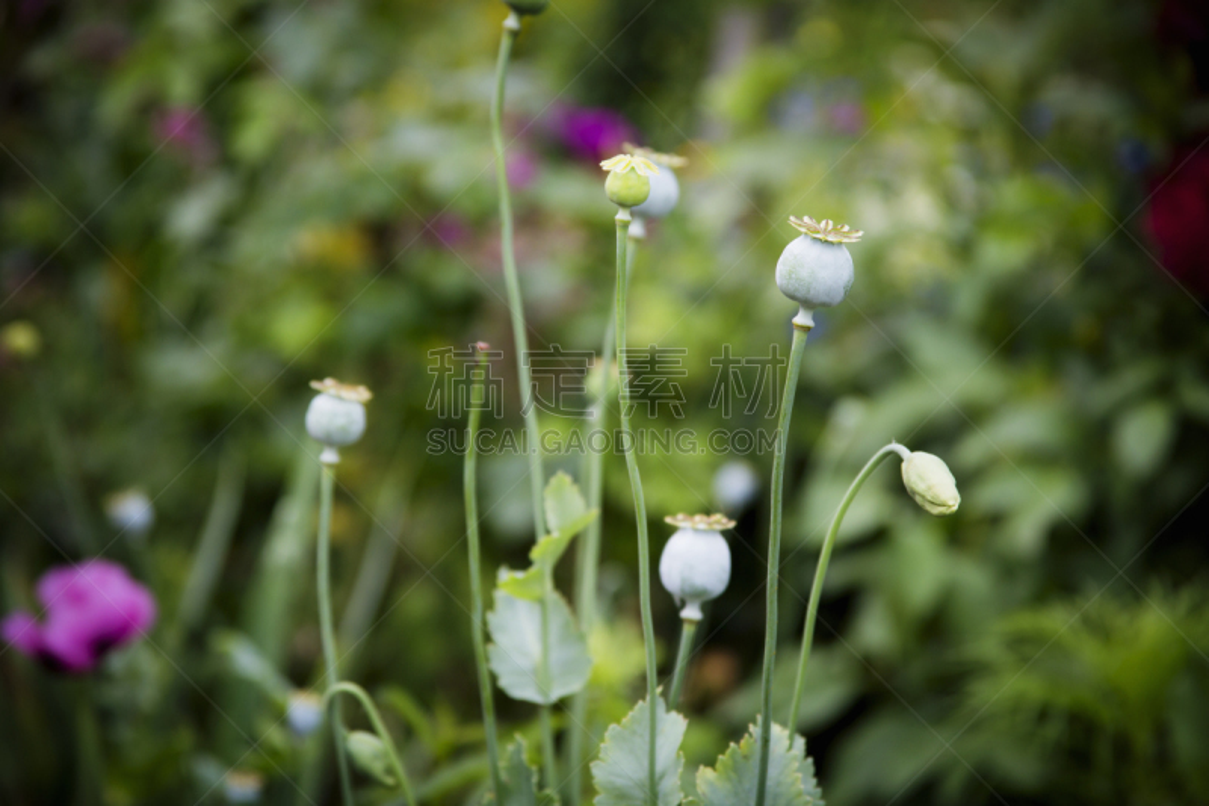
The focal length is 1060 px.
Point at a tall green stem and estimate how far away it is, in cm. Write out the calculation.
Pixel: (522, 345)
Opposite edges: (504, 24), (552, 781)
Span in pixels = √((552 − 504)² + (781 − 24)²) = 759 px
Actual span ≈ 41.8 cm
Depth = focal length × actual span / span in pixels = 1060 × 41.8 / 759 = 58.4 cm
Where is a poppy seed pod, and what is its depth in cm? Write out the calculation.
Pixel: (816, 266)
Opposite edges: (801, 322), (828, 221)
Span in pixels = √((828 − 801)² + (322 − 221)²) = 105 px
Actual span ≈ 4.6 cm
Depth = focal length × actual span / span in pixels = 1060 × 4.6 / 105 = 46.4 cm
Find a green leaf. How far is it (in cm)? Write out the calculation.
Pixel: (528, 649)
Opposite edges: (496, 589), (570, 693)
Span in pixels = √((570 − 496)² + (693 − 589)²) = 128 px
Actual span ≈ 6.9 cm
Depth = focal length × actual span / span in pixels = 1060 × 6.9 / 128 = 57.1 cm
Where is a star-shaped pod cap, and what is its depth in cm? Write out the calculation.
Pixel: (825, 230)
Opposite edges: (789, 221), (859, 238)
Span in pixels = √((859 − 789)² + (238 − 221)²) = 72 px
Actual span ≈ 3.2 cm
Depth = focal length × actual span / span in pixels = 1060 × 3.2 / 72 = 47.1 cm
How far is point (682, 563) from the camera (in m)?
0.500
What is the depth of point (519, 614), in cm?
58.7
